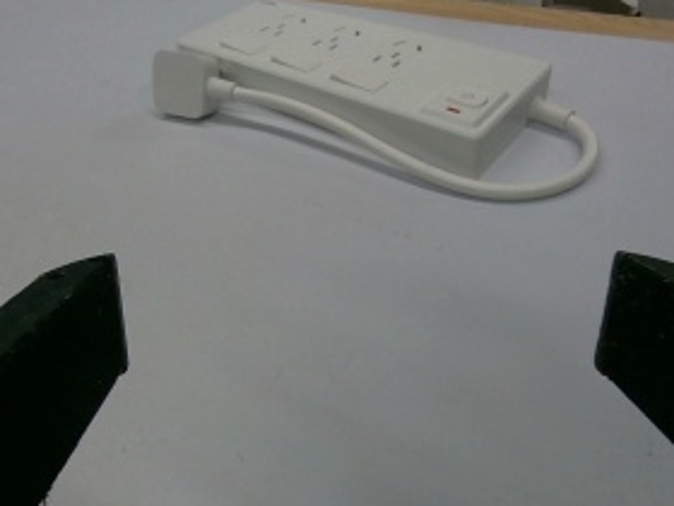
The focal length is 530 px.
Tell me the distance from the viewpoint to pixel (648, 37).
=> ~39.5 cm
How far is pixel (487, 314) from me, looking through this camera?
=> ~19.1 cm
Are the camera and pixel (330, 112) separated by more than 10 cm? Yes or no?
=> Yes
